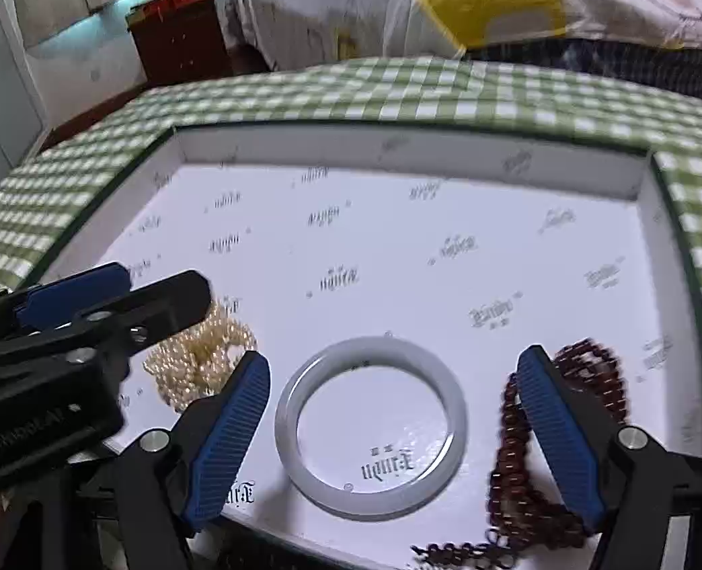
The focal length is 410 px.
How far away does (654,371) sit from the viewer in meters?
0.133

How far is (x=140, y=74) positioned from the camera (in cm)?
199.7

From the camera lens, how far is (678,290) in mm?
131

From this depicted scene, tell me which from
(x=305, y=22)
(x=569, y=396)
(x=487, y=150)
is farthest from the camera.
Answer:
(x=305, y=22)

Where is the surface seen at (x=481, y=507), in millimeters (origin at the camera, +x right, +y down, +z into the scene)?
(42, 76, 120)

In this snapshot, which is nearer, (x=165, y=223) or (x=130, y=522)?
(x=130, y=522)

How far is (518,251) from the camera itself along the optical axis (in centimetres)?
18.8

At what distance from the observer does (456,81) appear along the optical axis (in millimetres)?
349

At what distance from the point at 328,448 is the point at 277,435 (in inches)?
0.78

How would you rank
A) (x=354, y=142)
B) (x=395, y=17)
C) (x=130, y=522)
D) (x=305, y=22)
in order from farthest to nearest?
(x=305, y=22), (x=395, y=17), (x=354, y=142), (x=130, y=522)

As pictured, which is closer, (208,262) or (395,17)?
(208,262)

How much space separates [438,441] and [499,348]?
0.046 m

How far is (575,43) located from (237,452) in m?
0.608

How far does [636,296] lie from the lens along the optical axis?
157 mm

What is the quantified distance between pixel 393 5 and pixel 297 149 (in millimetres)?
303

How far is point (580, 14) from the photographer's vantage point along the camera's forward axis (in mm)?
412

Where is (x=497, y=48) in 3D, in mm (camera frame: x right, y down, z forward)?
(177, -293, 427)

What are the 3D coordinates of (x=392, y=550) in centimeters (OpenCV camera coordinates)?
(1.1, 8.9, 11.6)

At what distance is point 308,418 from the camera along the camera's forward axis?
0.506 feet

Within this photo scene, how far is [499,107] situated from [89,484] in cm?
30.1

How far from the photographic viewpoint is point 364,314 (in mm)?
182

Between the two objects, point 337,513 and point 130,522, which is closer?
point 130,522

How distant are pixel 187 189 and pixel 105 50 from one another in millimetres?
2386
